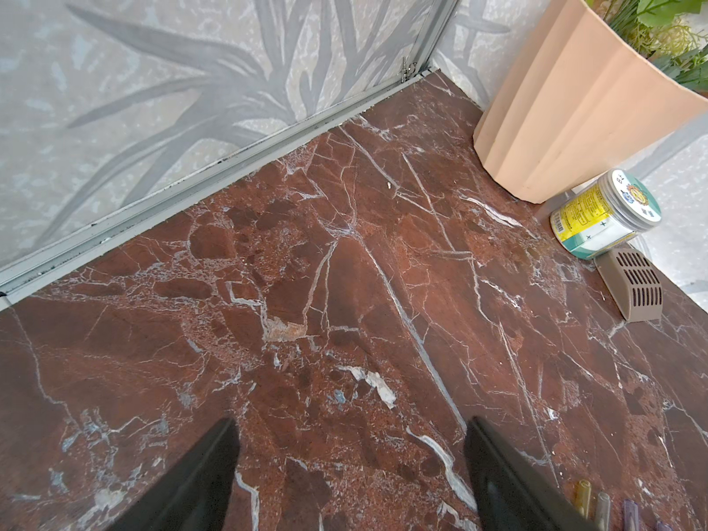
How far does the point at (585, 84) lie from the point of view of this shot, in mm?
I'd say 298 mm.
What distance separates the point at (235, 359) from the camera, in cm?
The depth is 22.0 cm.
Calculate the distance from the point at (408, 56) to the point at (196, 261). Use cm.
I get 51.7 cm.
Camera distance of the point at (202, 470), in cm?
7.4 cm.
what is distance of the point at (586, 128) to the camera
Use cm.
32.1 cm from the camera.
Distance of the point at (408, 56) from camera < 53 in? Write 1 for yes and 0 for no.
1
